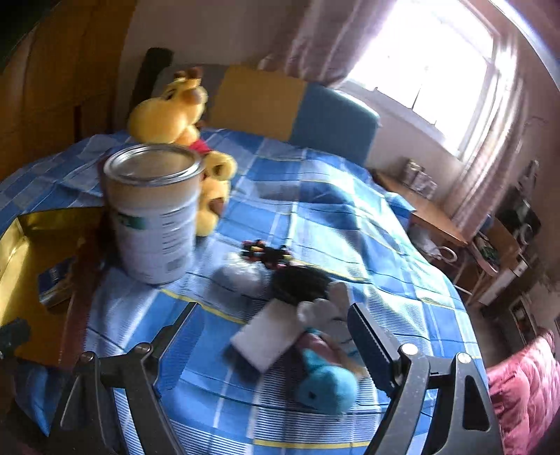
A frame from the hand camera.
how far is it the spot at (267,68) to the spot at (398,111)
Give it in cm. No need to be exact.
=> 82
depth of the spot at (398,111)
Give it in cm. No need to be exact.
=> 98
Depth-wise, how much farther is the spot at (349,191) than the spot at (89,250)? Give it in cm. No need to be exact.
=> 39
